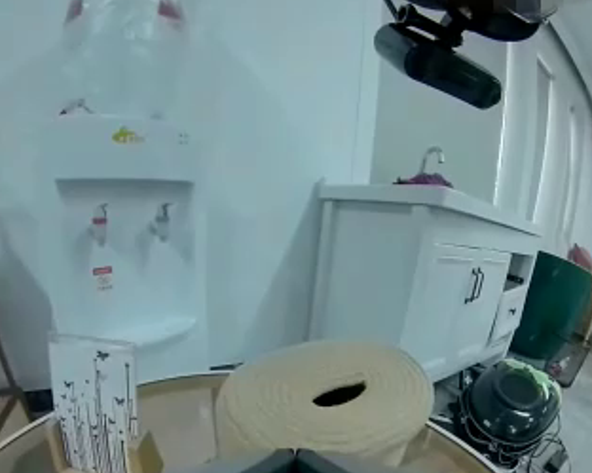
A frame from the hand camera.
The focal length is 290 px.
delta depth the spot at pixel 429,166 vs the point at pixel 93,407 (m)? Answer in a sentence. Behind the point at pixel 93,407, at a greater camera distance, sits the spot at pixel 429,166, by 1.069 meters.
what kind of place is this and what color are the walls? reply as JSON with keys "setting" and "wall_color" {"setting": "indoor room", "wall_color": "white"}
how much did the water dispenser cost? Can't tell its price from the photo.
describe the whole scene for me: A beige roll and a white piece with a black plant-and-butterfly print sit in the foreground, by a curved rim. Behind them are a white water dispenser on the left and a white cabinet with a faucet on top to the right. A dark rounded object and a green bin-like container are at the far right.
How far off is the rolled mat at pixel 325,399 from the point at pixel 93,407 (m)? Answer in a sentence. The rolled mat at pixel 325,399 lies at a distance from the point at pixel 93,407 of about 0.204 meters.
